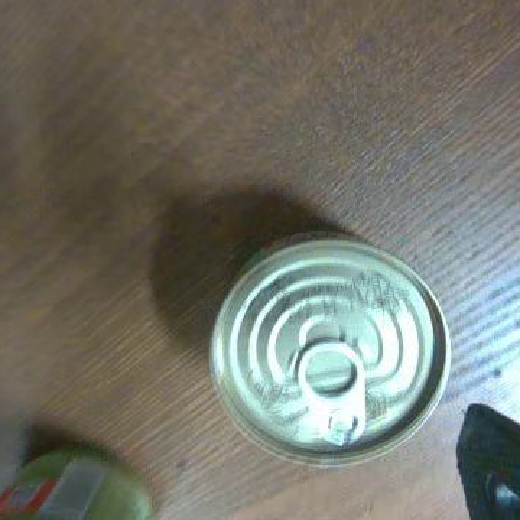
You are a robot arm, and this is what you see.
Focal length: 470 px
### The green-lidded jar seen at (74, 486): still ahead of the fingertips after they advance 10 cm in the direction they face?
nope

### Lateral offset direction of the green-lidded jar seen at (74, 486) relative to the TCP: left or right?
left

